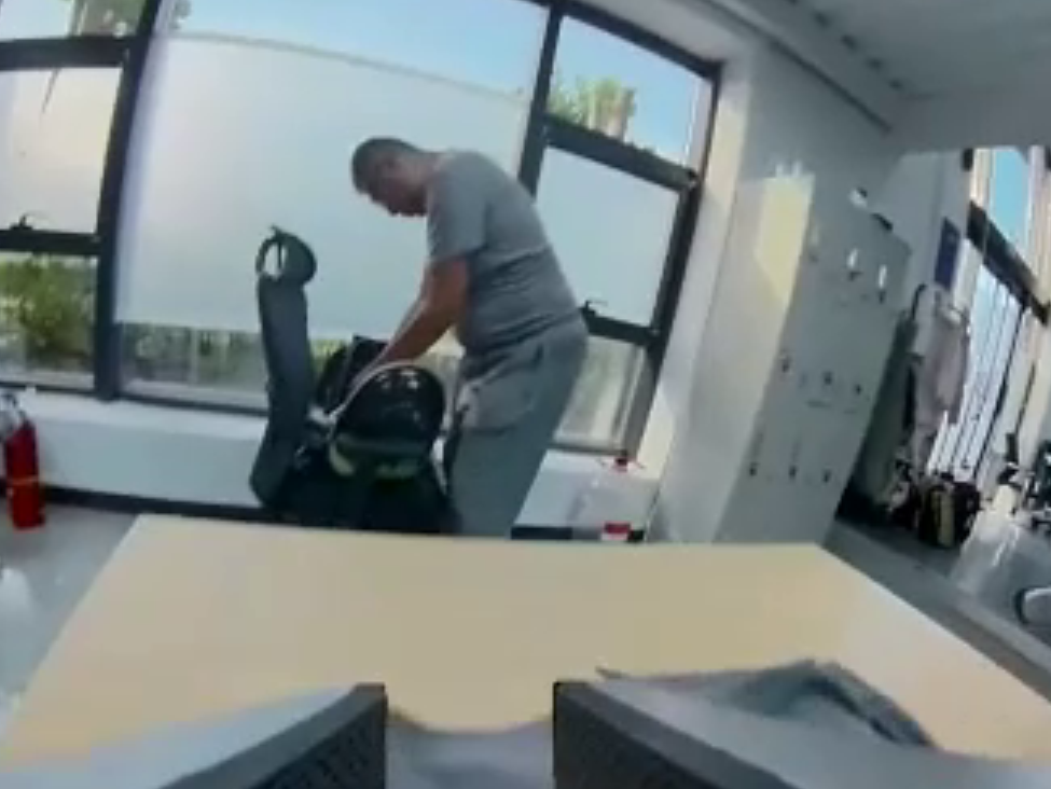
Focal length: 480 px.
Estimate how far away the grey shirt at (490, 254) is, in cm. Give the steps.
Physical size ≈ 50.2 cm
Edges: (449, 157), (526, 339)
Apparent size = √((526 - 449)² + (339 - 157)²) = 198 px
Depth = focal length × physical size / apparent size = 480 × 50.2 / 198 = 121.7 cm
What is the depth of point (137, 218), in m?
1.677
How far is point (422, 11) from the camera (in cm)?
165.8
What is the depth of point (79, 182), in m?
1.549
